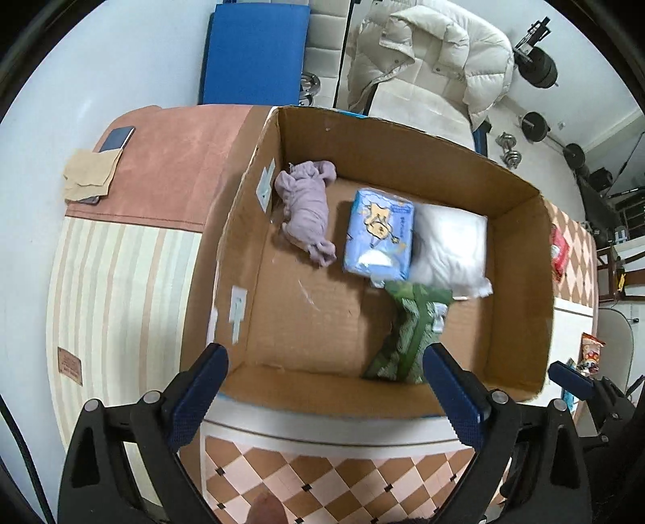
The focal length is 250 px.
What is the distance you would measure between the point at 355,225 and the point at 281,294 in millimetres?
108

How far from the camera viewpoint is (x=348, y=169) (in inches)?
10.79

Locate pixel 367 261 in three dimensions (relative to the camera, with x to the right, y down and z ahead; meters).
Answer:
(0.046, -0.012, 0.250)

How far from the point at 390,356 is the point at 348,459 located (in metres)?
0.16

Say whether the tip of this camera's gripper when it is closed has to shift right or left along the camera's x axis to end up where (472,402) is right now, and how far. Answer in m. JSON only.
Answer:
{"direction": "right", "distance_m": 0.052}

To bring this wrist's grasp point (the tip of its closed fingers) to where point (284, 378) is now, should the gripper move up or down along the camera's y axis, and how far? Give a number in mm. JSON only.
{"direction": "down", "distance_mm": 68}

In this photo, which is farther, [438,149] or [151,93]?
[151,93]

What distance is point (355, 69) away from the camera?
28.76 inches

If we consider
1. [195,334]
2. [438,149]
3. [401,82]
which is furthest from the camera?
[401,82]

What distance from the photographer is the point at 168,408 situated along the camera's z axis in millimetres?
61

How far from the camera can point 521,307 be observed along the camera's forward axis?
0.777ft

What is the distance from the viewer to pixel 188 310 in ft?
0.86

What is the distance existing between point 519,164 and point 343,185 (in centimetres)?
186.9

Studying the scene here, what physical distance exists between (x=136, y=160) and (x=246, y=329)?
1.059ft

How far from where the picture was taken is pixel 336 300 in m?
0.27

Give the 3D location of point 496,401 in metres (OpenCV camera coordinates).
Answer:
(0.060, 0.044, 0.061)

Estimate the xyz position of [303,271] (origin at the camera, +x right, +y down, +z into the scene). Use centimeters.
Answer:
(-2.0, -0.1, 27.3)

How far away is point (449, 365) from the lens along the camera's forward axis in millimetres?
86

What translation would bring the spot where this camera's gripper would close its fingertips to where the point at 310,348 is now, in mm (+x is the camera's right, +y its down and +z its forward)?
(-13, 47, 131)

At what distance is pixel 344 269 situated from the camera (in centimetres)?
27.6

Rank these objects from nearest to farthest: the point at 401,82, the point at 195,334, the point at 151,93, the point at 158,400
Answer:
the point at 158,400 < the point at 195,334 < the point at 151,93 < the point at 401,82

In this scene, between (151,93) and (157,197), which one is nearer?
(157,197)

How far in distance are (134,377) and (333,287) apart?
292 mm

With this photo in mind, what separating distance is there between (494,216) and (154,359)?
50.9cm

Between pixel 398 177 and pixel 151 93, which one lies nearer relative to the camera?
pixel 398 177

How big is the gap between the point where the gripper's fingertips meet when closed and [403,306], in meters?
0.12

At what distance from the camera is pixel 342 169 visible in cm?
27.5
